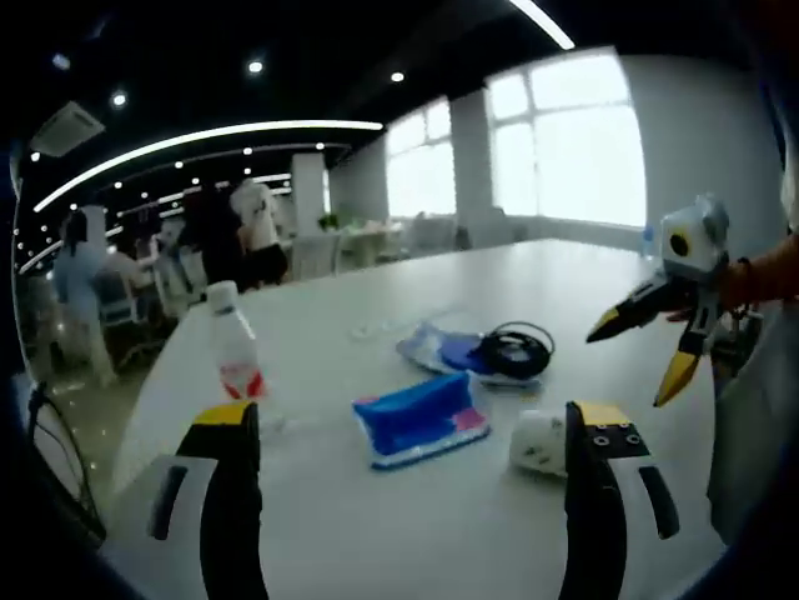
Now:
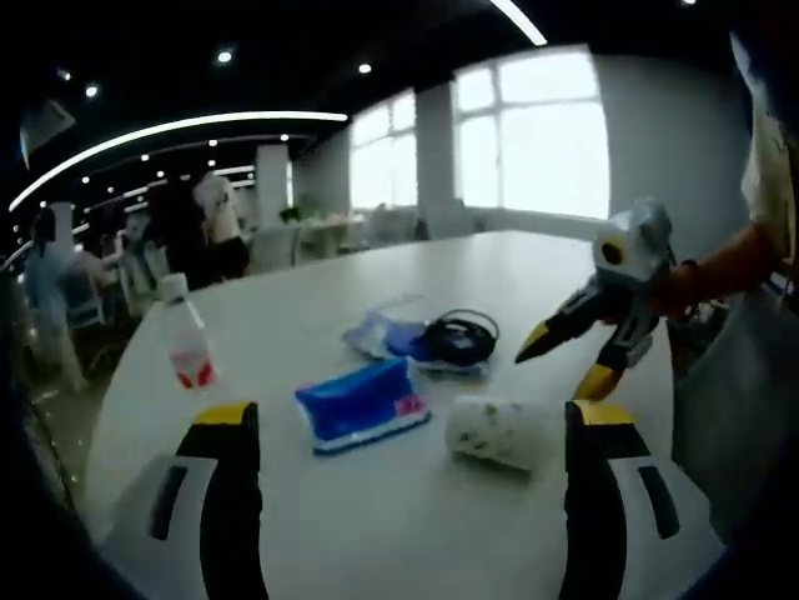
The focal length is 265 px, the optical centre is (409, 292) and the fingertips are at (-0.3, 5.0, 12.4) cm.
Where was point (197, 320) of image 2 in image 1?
[248, 331]
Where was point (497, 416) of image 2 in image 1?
[561, 430]
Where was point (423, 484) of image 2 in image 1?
[486, 499]
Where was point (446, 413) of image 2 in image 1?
[510, 427]
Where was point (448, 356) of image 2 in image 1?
[506, 370]
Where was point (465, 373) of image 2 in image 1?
[522, 386]
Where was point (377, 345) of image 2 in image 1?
[433, 357]
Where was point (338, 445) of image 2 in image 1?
[398, 460]
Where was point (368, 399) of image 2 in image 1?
[429, 413]
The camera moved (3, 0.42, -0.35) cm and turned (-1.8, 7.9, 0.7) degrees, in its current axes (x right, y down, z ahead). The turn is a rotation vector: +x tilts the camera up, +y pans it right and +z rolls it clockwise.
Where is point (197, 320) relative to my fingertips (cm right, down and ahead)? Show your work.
Same point in image 1: (248, 331)
Lens distortion: too large to triangulate
Depth by eye: about 20.3 cm
Right of the camera: about -21.4 cm
Down from the camera: about 2.8 cm
Offset = (right, down, depth) - fingertips = (-21.4, 2.8, 20.3) - (-0.3, 5.0, 12.4) = (-21.1, -2.2, 7.9) cm
Would closing now pinch that exact spot? no
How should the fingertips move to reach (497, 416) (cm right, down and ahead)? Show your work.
Same point in image 1: (561, 430)
Lens distortion: too large to triangulate
Depth by eye: about 18.5 cm
Right of the camera: about 7.0 cm
Down from the camera: about 9.8 cm
Offset = (right, down, depth) - fingertips = (7.0, 9.8, 18.5) - (-0.3, 5.0, 12.4) = (7.3, 4.8, 6.1) cm
Would closing now pinch that exact spot? no
